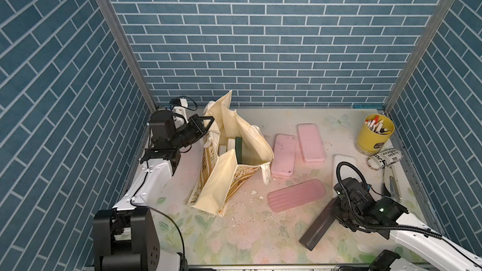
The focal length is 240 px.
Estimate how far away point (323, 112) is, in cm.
123.8
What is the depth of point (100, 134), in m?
0.859
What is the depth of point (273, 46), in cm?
101.5
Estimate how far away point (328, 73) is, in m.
1.111
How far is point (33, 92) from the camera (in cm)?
60.1
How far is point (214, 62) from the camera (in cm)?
106.8
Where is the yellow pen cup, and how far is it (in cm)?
(376, 129), 101.5 cm
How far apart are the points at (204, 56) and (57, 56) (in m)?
0.501
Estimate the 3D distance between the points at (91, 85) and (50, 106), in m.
0.175
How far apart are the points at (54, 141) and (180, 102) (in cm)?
34.5
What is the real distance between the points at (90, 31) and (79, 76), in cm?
17.8
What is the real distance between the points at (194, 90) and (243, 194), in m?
0.566
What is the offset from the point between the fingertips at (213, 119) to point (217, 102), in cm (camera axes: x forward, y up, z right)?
0.1, 5.8, 1.1
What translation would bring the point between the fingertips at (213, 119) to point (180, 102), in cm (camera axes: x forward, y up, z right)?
-6.0, 4.9, -9.4
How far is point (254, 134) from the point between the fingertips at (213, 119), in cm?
15.2
